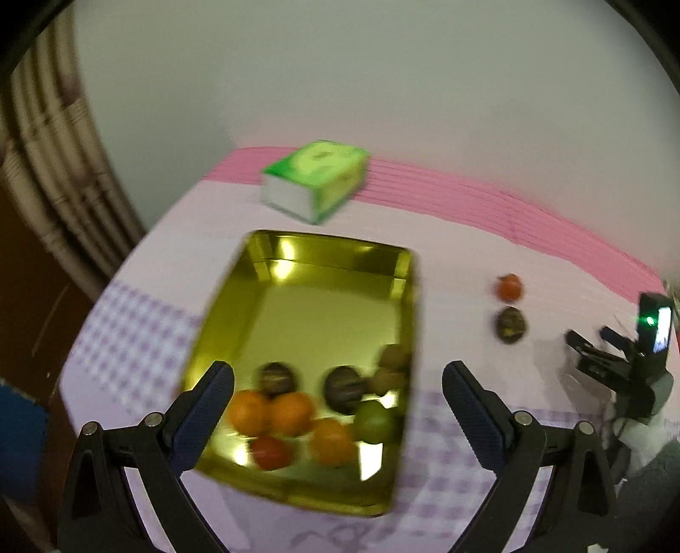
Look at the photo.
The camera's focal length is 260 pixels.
### Distance of the green fruit at column 374, row 421 relative to the green tissue box at column 317, row 179? Roughly is fine.
0.27m

### Tell me how far into the scene the green tissue box at column 317, row 179 sits, measured from the camera. Roughly is fine.
0.30m

### Please report the distance between the lens and the dark brown fruit at column 510, row 324. Roughly is fine.
0.23m

### How far does the camera sit from the green fruit at column 374, row 421? Roughly is fine.
0.17m

### Depth to the shiny gold tin tray at column 272, row 264, please. Roughly is fine.
0.30m

### does the red tomato at column 509, row 287 exceed 0.16m in distance from the camera
Yes

### how much further is point column 260, row 217 than point column 432, row 491 from the cam
Roughly is fine.
0.19m

